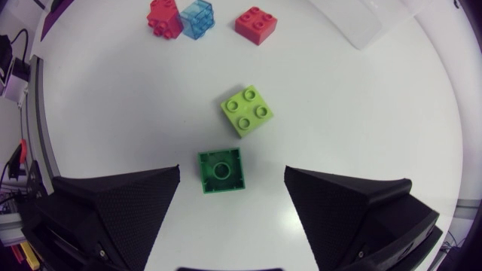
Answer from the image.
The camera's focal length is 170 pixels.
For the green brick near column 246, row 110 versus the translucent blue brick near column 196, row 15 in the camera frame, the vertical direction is down.
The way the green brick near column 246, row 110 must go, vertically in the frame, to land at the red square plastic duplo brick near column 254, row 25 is up.
